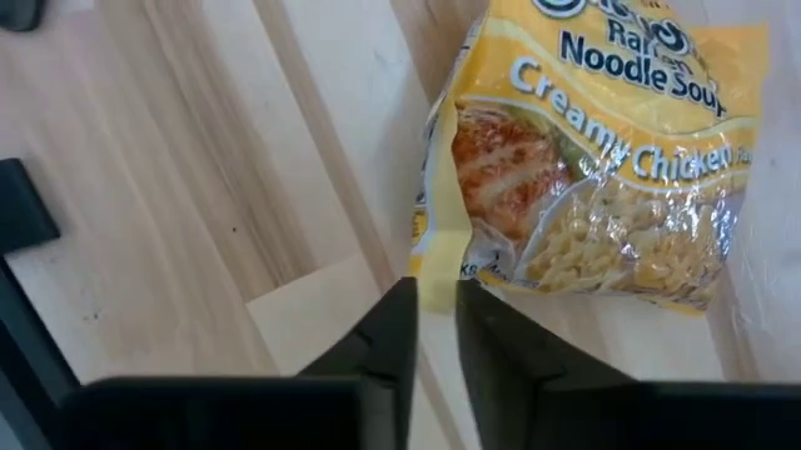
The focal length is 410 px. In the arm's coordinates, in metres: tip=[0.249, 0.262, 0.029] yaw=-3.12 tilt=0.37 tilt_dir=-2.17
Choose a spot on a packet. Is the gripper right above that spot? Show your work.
Packet: pixel (593, 123)
Going straight down, the gripper lands at: (435, 292)
Gap right in the picture ≈ 0.042 m
Gap up in the picture ≈ 0.046 m
Picture right, in the arm's axes = (cos(yaw), sin(yaw)) = (cos(-3.12), sin(-3.12)) = (-1.000, -0.022)
Picture up, in the arm's axes = (-sin(yaw), cos(yaw)) = (0.022, -1.000)
Move = gap right · picture right + gap up · picture up = 0.042 · (-1.000, -0.022) + 0.046 · (0.022, -1.000) = (-0.041, -0.047) m
Goal = tip + move = (0.249, 0.262) + (-0.041, -0.047) = (0.208, 0.215) m
Length of the move = √((-0.041)² + (-0.047)²) = 0.062 m
Lined up (within 0.02 m)? 0.062 ≥ 0.02, so no
